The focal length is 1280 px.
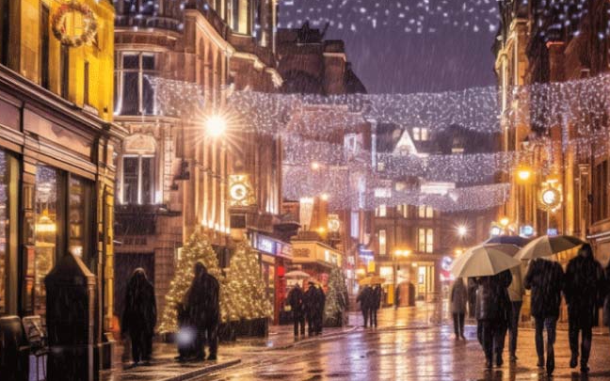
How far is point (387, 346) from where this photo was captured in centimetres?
3089

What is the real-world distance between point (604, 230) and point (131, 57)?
22.8 metres

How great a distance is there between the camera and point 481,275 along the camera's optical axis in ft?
66.2

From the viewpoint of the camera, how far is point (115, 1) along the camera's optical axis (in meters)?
42.0

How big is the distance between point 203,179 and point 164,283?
519 cm

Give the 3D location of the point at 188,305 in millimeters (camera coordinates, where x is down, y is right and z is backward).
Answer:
(2223, -2250, -24799)

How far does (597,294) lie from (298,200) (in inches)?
2279

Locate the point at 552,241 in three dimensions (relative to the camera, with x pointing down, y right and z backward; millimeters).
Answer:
(846, 4110, -21247)

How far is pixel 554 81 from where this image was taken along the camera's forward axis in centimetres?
7390

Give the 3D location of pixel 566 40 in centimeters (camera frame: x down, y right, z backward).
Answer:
(-841, 1467, -7170)

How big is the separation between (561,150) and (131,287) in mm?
49580

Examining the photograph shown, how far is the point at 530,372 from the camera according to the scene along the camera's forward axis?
18779 mm

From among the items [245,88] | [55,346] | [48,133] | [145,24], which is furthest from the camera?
[245,88]

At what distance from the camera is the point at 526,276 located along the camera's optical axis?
19.0 metres

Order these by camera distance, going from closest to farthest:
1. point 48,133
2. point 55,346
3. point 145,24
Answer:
point 55,346, point 48,133, point 145,24

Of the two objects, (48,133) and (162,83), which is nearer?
(48,133)

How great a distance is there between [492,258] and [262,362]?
22.3ft

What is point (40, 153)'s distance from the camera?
70.8 feet

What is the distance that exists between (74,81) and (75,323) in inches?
315

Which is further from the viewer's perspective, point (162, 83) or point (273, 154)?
point (273, 154)

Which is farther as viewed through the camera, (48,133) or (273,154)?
(273,154)

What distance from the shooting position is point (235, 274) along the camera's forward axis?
36.1m

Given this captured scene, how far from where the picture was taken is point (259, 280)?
121ft
